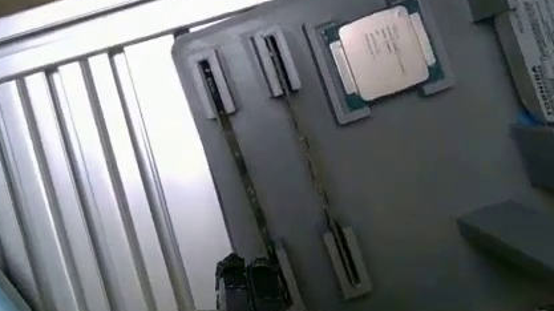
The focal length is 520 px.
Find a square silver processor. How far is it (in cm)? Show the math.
Position in the image: (381, 52)
Edge pixels: (338, 70), (428, 37)
Apparent size = sqrt((428 - 338)**2 + (70 - 37)**2) = 96 px
True size ~ 4.9 cm
Distance from the camera = focal length * true size / apparent size = 520 * 4.9 / 96 = 26.5 cm
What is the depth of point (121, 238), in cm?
30.3
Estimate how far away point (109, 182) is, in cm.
30.3
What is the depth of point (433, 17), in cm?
28.1
